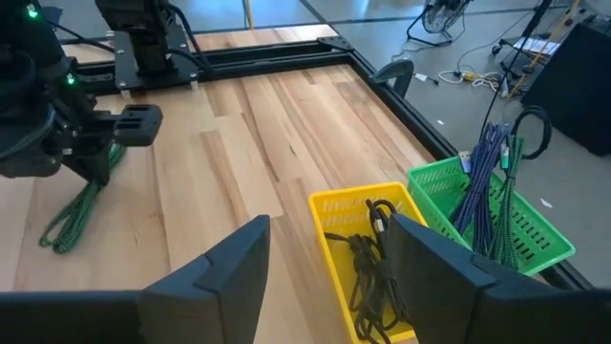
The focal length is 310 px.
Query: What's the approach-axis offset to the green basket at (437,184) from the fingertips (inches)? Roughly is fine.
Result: About 11 inches
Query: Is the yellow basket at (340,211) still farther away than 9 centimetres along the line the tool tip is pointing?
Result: Yep
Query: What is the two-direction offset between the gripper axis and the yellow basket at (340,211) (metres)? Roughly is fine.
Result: 0.03 metres to the right / 0.11 metres down
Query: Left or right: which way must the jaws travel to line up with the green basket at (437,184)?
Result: Right
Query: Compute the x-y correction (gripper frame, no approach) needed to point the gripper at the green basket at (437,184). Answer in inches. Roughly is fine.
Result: 6 inches to the right / 4 inches down
